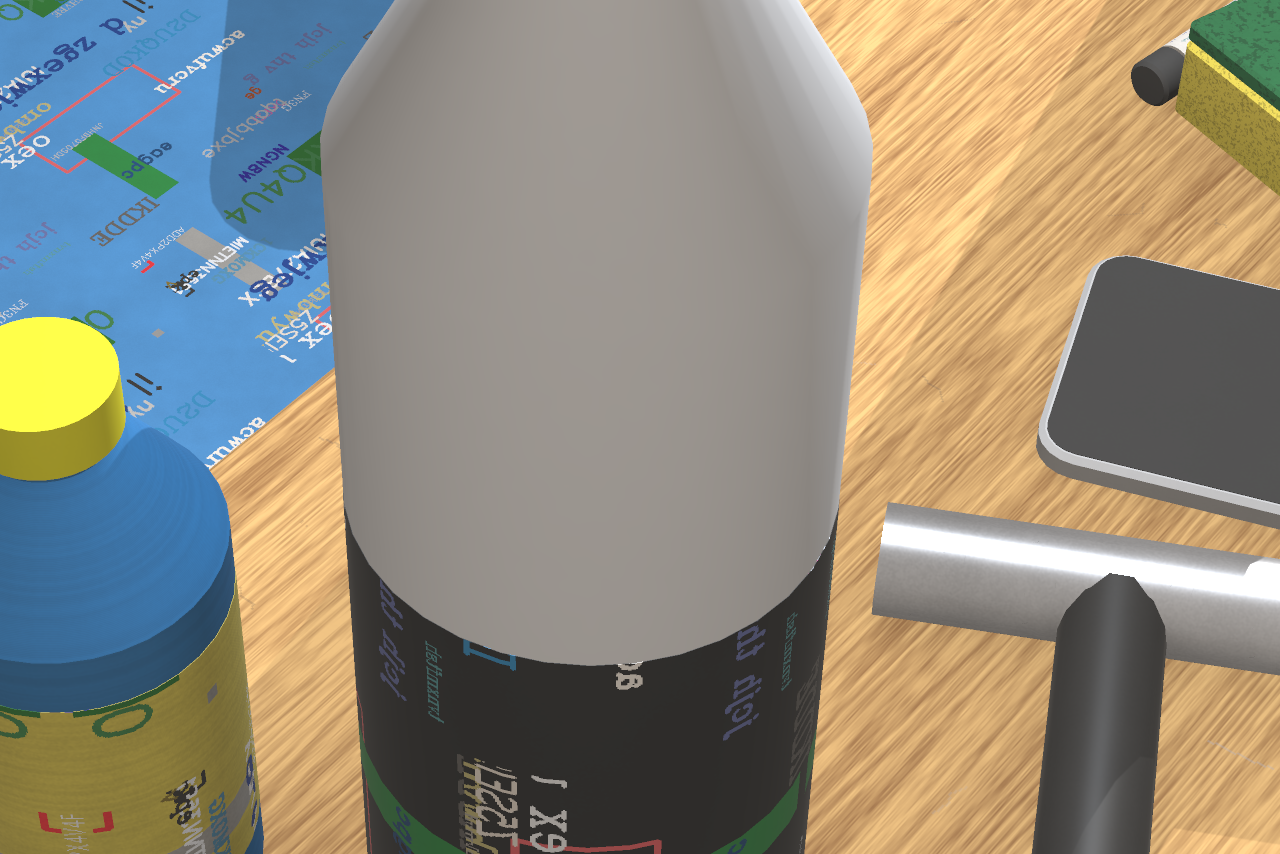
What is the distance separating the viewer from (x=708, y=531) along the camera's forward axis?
50.9cm

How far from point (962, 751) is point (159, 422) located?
1120 millimetres

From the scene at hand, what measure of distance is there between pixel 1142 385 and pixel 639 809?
0.883 ft

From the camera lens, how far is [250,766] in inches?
26.00

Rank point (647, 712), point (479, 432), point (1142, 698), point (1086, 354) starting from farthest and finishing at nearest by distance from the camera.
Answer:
1. point (1086, 354)
2. point (1142, 698)
3. point (647, 712)
4. point (479, 432)

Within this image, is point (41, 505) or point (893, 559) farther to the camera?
point (893, 559)

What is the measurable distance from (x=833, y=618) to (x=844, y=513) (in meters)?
0.034

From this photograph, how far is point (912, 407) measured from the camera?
0.786 m

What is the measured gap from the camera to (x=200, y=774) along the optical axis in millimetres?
634

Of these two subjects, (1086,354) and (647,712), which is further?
(1086,354)

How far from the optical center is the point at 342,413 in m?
0.527

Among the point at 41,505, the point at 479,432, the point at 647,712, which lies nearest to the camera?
the point at 479,432

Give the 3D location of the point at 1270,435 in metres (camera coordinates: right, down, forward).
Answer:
(0.154, 0.002, 0.771)

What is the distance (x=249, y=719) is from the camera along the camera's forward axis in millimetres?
655

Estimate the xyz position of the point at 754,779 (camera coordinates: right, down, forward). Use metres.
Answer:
(0.021, 0.064, 0.568)

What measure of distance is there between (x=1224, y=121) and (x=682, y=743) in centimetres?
36.4

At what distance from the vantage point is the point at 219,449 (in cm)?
176.1

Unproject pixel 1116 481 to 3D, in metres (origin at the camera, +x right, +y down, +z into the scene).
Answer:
(0.116, 0.013, 0.764)

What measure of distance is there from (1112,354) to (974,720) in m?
0.119

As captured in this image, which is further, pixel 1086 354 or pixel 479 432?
pixel 1086 354

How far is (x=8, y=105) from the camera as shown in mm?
1961

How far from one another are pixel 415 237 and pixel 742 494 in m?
0.071

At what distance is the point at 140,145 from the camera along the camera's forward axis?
193.7cm
